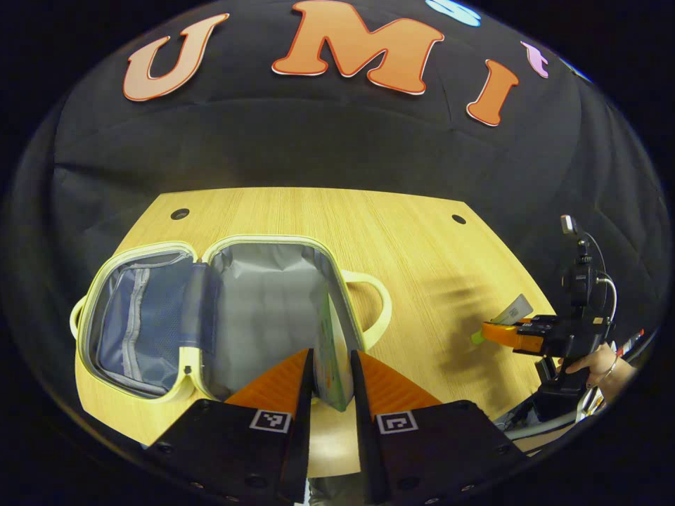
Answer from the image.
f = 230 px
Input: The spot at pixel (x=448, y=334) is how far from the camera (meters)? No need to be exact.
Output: Depth: 0.36 meters.
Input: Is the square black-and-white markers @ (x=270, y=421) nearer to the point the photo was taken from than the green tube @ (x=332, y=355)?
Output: yes
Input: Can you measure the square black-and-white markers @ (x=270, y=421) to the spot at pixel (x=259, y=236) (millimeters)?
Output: About 367 millimeters.
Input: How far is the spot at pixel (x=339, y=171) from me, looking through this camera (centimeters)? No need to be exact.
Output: That's 60 centimeters.
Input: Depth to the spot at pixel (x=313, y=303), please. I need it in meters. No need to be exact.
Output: About 0.37 meters from the camera.
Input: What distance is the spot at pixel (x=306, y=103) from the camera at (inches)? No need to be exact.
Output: Around 17 inches.
